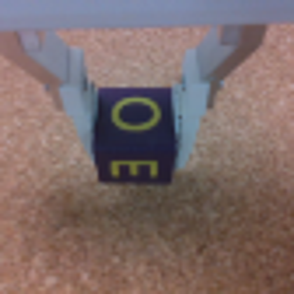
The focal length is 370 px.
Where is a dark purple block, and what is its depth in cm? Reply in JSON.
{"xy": [134, 141], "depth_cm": 16.1}
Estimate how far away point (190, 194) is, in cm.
21.6
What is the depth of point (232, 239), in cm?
19.8
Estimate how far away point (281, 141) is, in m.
0.237
